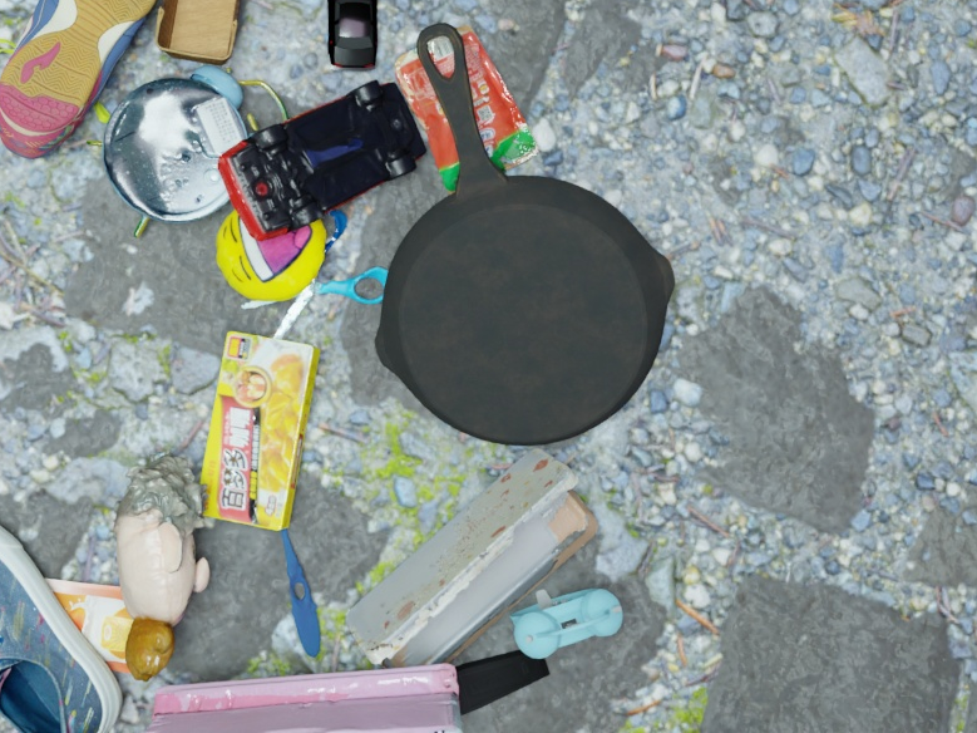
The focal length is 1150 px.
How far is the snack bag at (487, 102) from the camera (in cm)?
97.5
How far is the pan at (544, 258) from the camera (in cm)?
91.0
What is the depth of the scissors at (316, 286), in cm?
97.0
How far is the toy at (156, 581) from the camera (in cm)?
88.3
